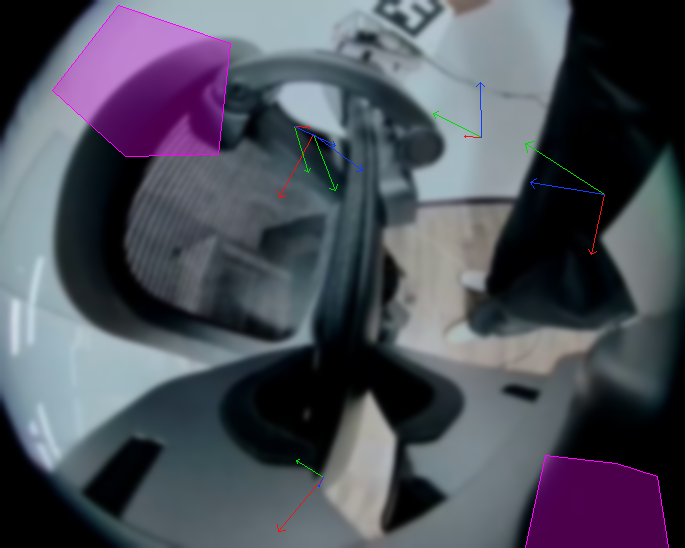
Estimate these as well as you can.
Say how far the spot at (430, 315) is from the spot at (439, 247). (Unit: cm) ~46.3 cm
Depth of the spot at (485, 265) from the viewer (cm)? ~83.4 cm
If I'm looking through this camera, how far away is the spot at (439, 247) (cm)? ~100.9 cm
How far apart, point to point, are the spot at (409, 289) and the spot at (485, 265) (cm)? ~53.0 cm
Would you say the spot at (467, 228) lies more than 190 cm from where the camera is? nope
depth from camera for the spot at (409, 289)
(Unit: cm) ~102.5 cm
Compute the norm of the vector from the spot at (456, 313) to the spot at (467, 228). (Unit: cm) ~59.7 cm
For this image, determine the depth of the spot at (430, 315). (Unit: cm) ~91.2 cm
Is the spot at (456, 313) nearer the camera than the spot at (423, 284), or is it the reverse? the spot at (456, 313)
